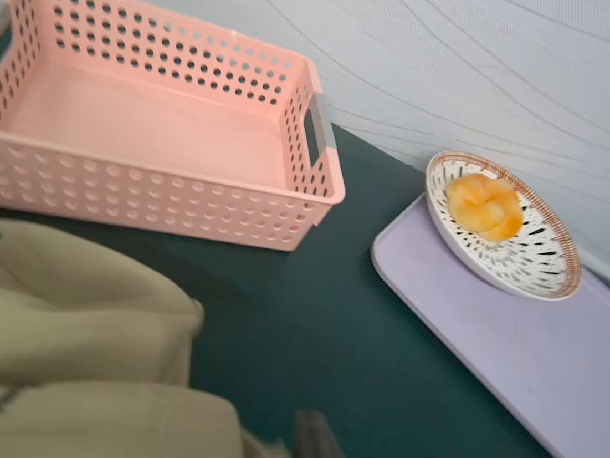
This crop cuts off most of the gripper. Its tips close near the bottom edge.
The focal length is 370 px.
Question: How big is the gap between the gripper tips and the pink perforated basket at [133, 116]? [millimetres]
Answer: 390 mm.

